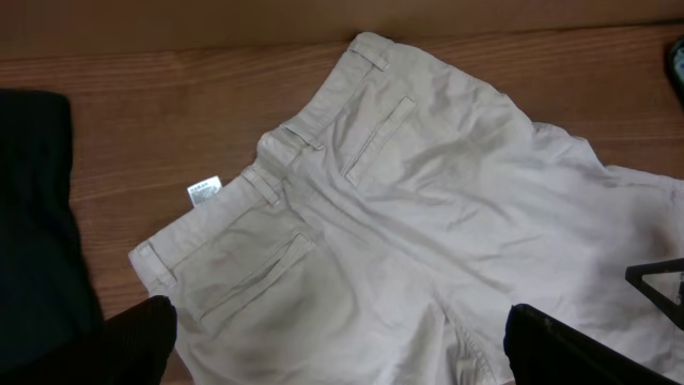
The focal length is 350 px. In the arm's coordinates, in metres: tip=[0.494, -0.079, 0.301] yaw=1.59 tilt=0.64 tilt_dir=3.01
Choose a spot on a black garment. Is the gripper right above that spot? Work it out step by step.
Black garment: pixel (48, 299)
Where the gripper would land: (311, 270)
Error right in the picture ≈ -0.266 m
Error up in the picture ≈ -0.031 m
Picture right, in the arm's axes = (cos(yaw), sin(yaw)) = (cos(1.59), sin(1.59)) = (-0.019, 1.000)
Picture up, in the arm's axes = (-sin(yaw), cos(yaw)) = (-1.000, -0.019)
Move = error right × picture right + error up × picture up = -0.266 × (-0.019, 1.000) + (-0.031) × (-1.000, -0.019) = (0.036, -0.265) m
Target = tip + move = (0.494, -0.079) + (0.036, -0.265) = (0.530, -0.344) m
Length of the move = √(0.036² + (-0.265)²) = 0.267 m
Lined up (within 0.02 m)? 0.267 ≥ 0.02, so no
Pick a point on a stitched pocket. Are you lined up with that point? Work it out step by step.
Stitched pocket: pixel (395, 117)
Where the gripper would land: (311, 270)
Error right in the picture ≈ 0.101 m
Error up in the picture ≈ 0.188 m
Picture right, in the arm's axes = (cos(yaw), sin(yaw)) = (cos(1.59), sin(1.59)) = (-0.019, 1.000)
Picture up, in the arm's axes = (-sin(yaw), cos(yaw)) = (-1.000, -0.019)
Move = error right × picture right + error up × picture up = 0.101 × (-0.019, 1.000) + 0.188 × (-1.000, -0.019) = (-0.190, 0.097) m
Target = tip + move = (0.494, -0.079) + (-0.190, 0.097) = (0.304, 0.018) m
Length of the move = √((-0.190)² + 0.097²) = 0.213 m
Lined up (within 0.02 m)? 0.213 ≥ 0.02, so no
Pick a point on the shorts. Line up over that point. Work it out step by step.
Shorts: pixel (421, 212)
Where the gripper would land: (311, 270)
Error right in the picture ≈ 0.130 m
Error up in the picture ≈ 0.069 m
Picture right, in the arm's axes = (cos(yaw), sin(yaw)) = (cos(1.59), sin(1.59)) = (-0.019, 1.000)
Picture up, in the arm's axes = (-sin(yaw), cos(yaw)) = (-1.000, -0.019)
Move = error right × picture right + error up × picture up = 0.130 × (-0.019, 1.000) + 0.069 × (-1.000, -0.019) = (-0.071, 0.129) m
Target = tip + move = (0.494, -0.079) + (-0.071, 0.129) = (0.423, 0.050) m
Length of the move = √((-0.071)² + 0.129²) = 0.147 m
Already lined up (within 0.02 m)? 0.147 ≥ 0.02, so no
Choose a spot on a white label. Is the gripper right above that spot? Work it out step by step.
White label: pixel (203, 190)
Where the gripper would land: (311, 270)
Error right in the picture ≈ -0.126 m
Error up in the picture ≈ 0.088 m
Picture right, in the arm's axes = (cos(yaw), sin(yaw)) = (cos(1.59), sin(1.59)) = (-0.019, 1.000)
Picture up, in the arm's axes = (-sin(yaw), cos(yaw)) = (-1.000, -0.019)
Move = error right × picture right + error up × picture up = -0.126 × (-0.019, 1.000) + 0.088 × (-1.000, -0.019) = (-0.086, -0.128) m
Target = tip + move = (0.494, -0.079) + (-0.086, -0.128) = (0.408, -0.207) m
Length of the move = √((-0.086)² + (-0.128)²) = 0.154 m
Lined up (within 0.02 m)? 0.154 ≥ 0.02, so no
